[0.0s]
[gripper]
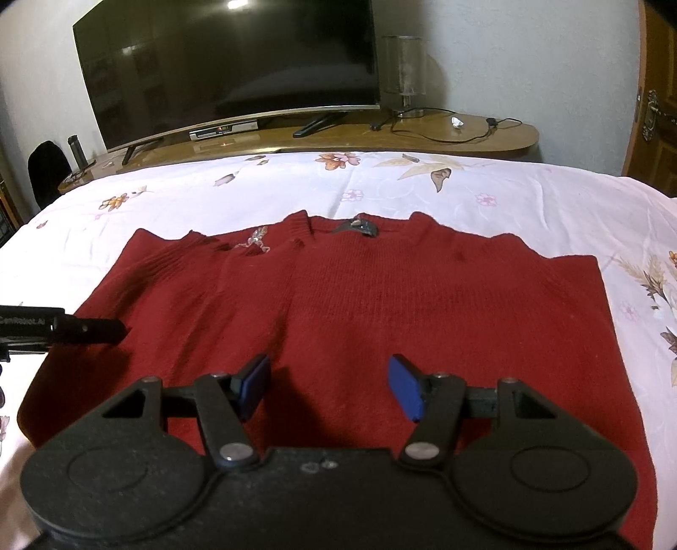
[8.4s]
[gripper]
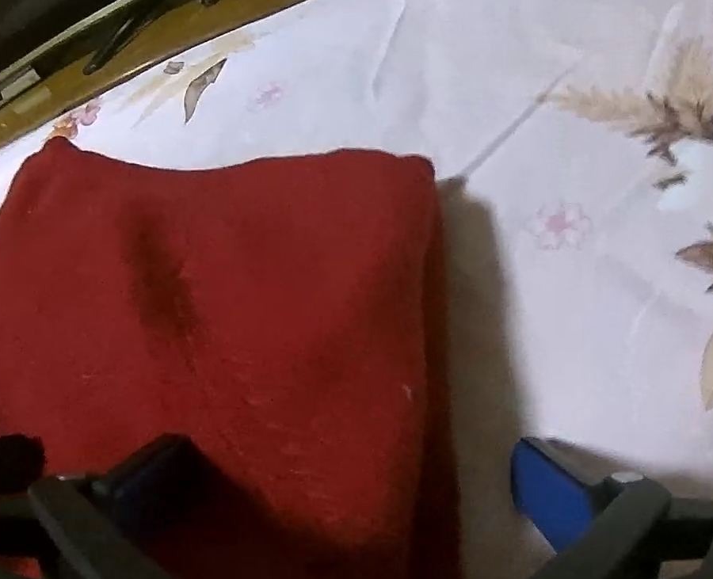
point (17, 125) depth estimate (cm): 87.2
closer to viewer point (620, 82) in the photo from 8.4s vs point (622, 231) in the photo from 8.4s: point (622, 231) in the photo from 8.4s
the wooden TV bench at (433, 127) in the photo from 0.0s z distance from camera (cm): 78.3
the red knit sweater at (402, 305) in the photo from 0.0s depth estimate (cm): 20.0
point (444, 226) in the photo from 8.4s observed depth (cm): 22.0
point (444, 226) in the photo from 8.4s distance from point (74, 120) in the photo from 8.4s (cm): 38.0
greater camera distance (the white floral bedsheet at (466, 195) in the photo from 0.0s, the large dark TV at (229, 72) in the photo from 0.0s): large dark TV
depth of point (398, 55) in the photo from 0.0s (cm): 74.5
